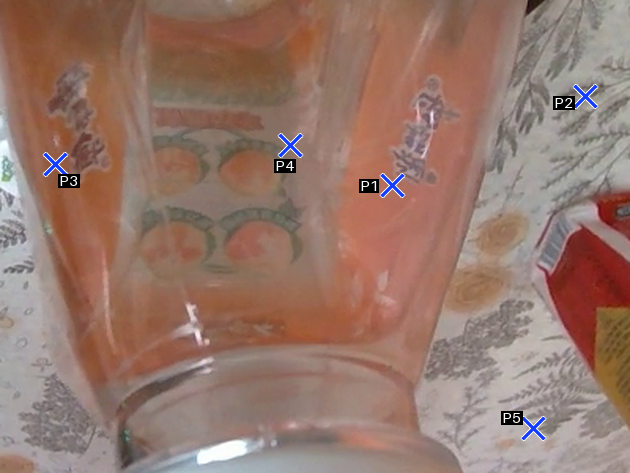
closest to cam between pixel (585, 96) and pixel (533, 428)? pixel (585, 96)
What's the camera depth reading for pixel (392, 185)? 280 millimetres
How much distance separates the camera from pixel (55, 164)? 241 millimetres
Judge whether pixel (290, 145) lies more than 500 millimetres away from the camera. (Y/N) N
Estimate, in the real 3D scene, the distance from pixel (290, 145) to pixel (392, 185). 54 millimetres
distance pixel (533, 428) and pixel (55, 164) 405 millimetres
